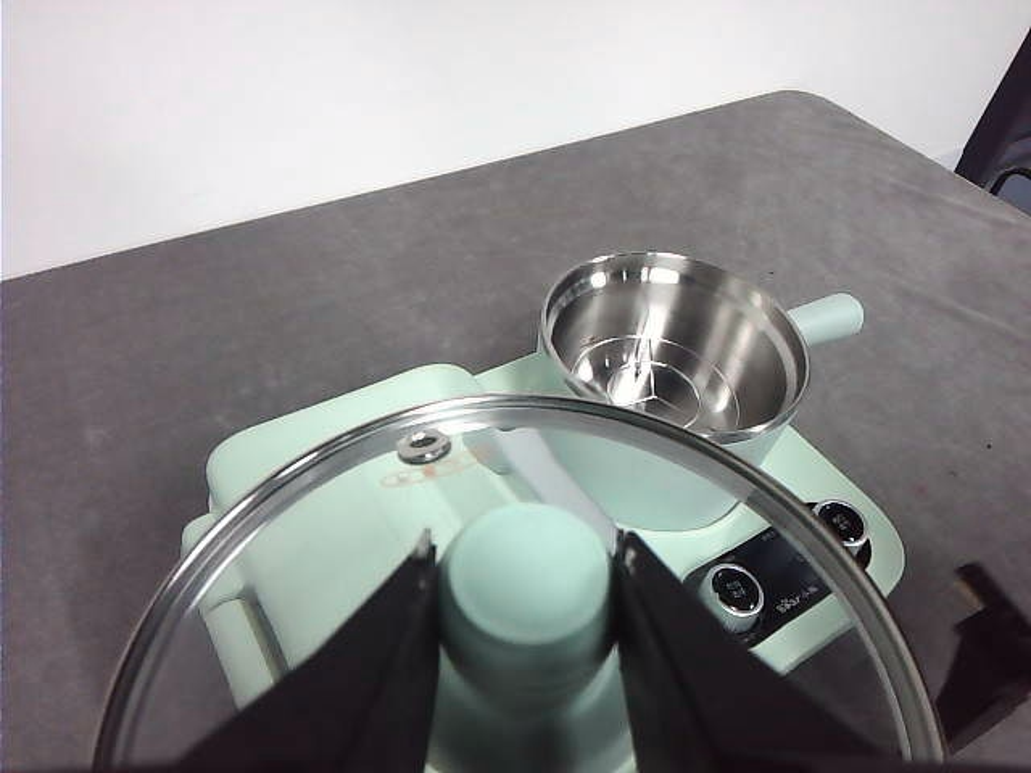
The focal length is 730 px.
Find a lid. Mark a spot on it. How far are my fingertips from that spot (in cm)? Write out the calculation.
Where the fingertips would meet: pixel (533, 563), depth ≈ 12.3 cm
Lid: pixel (442, 588), depth ≈ 10.8 cm
Forward = object depth - fingertip depth = 10.8 - 12.3 = -1.5 cm
Right of the fingertips ≈ -1.4 cm
Down from the fingertips ≈ 0.0 cm
Distance = √(forward² + right² + down²) = √((-1.5)² + (-1.4)² + 0.0²) = 2.1 cm
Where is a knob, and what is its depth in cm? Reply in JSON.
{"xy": [732, 591], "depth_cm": 39.1}
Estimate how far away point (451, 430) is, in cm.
19.1
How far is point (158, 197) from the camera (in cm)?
63.3
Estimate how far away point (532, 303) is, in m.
0.65
